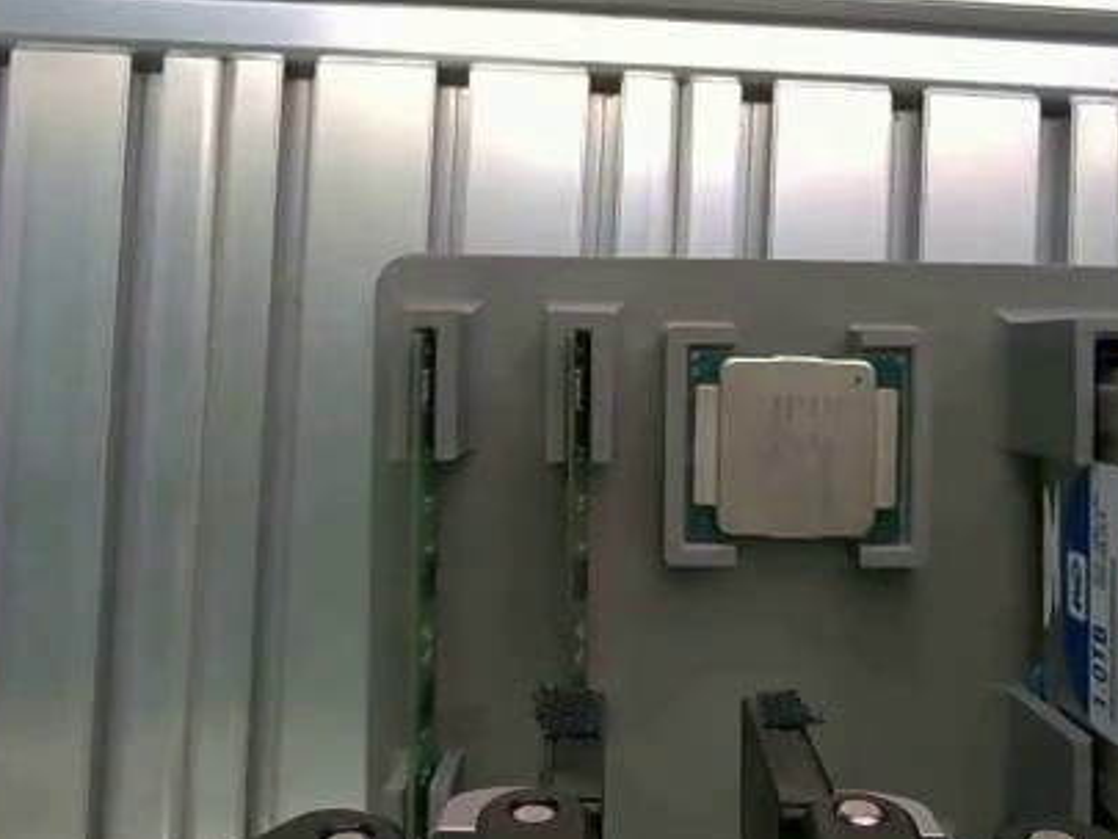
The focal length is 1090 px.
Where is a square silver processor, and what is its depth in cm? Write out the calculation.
Location: (799, 415)
Endpoints: (796, 357), (796, 536)
Size in the image = 536 − 357 = 179 px
Real size ≈ 4.3 cm
Distance = focal length × real size ÷ size in the image = 1090 × 4.3 ÷ 179 = 26.2 cm
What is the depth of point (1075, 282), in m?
0.281
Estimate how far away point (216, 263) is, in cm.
28.0
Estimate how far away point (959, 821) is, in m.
0.273
